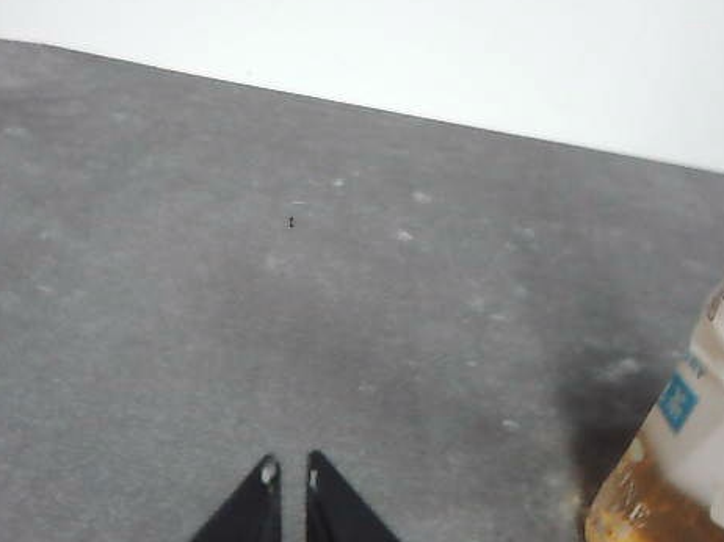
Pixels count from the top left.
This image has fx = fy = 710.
the pale bottle at [707, 509] in-plane TCP correction - Right 12.4cm, then down 6.3cm
fingertip approach offset of the pale bottle at [707, 509] - 7.6cm
